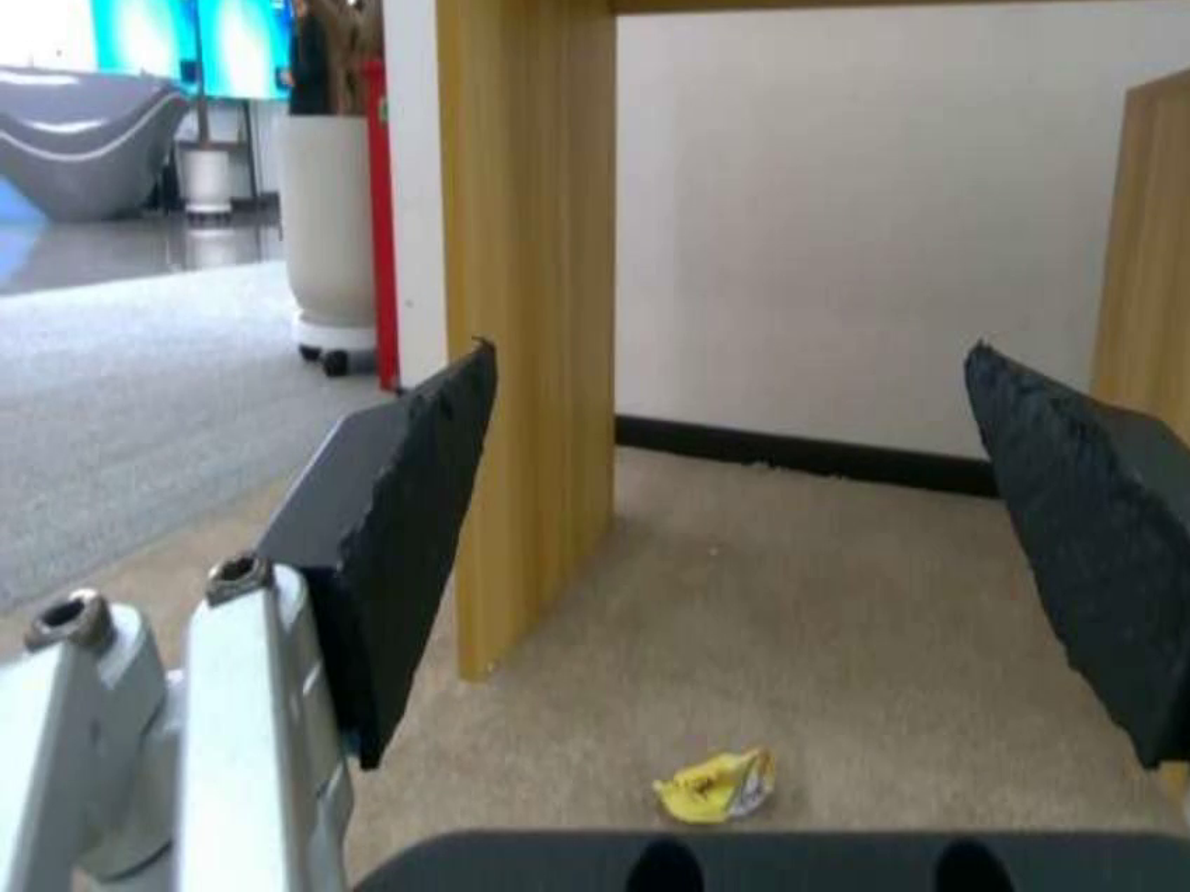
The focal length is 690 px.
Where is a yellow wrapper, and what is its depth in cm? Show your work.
Position in the image: (716, 784)
Edges: (665, 812), (775, 765)
Size in the image = √((775 - 665)² + (812 - 765)²) = 120 px
Real size ≈ 11.1 cm
Distance = focal length · real size / size in the image = 690 · 11.1 / 120 = 63.8 cm
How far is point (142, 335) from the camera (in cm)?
214.8
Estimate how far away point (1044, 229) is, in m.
1.16
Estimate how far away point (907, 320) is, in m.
1.25
